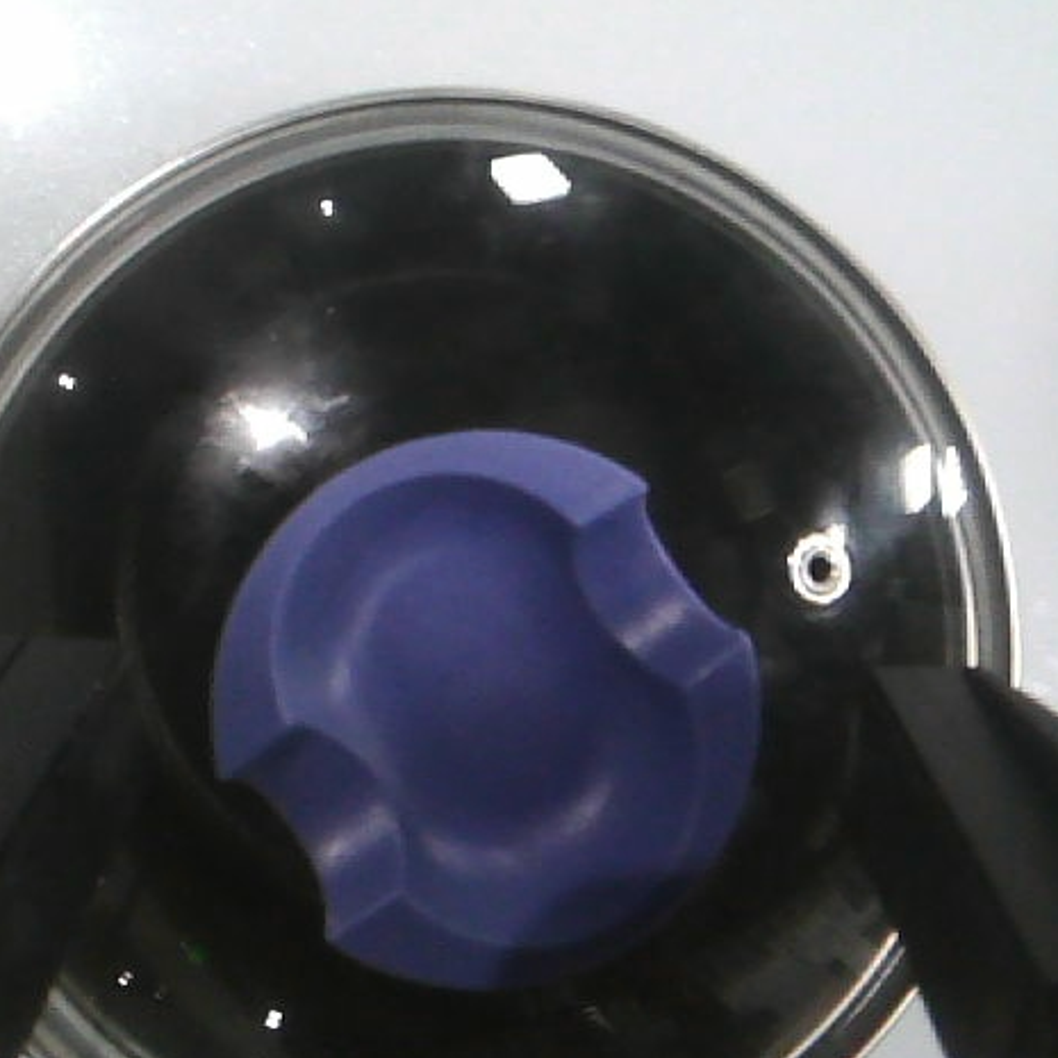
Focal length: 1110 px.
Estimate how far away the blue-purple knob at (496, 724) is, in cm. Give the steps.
True size ~ 6.2 cm
Endpoints: (332, 478), (638, 938)
Apparent size = sqrt((638 - 332)**2 + (938 - 478)**2) = 552 px
Distance from the camera = focal length * true size / apparent size = 1110 * 6.2 / 552 = 12.5 cm
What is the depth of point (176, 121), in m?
0.26
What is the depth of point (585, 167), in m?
0.18
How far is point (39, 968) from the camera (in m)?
0.09
